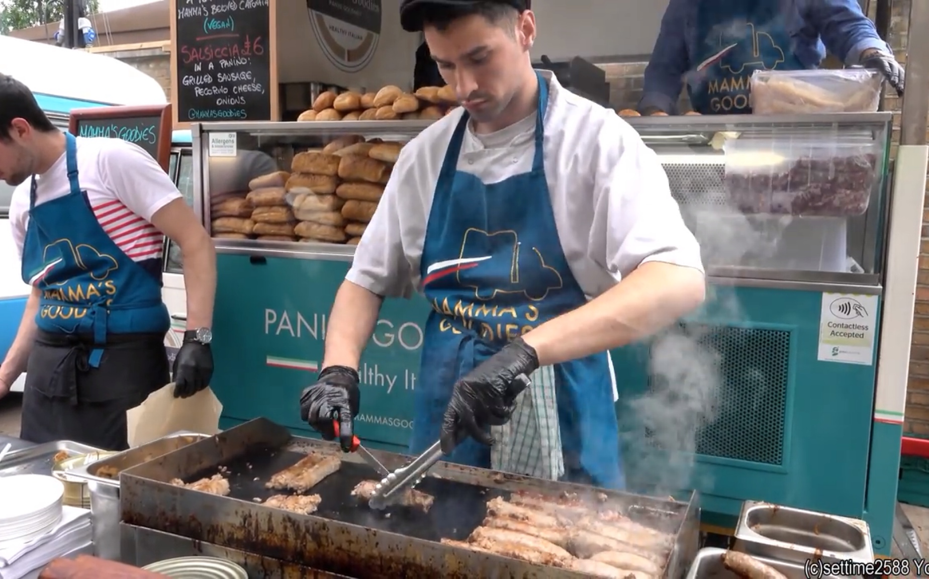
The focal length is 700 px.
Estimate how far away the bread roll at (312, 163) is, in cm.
337.7
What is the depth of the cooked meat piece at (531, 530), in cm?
154.5
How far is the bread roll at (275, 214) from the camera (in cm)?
346.3
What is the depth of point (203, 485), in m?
1.715
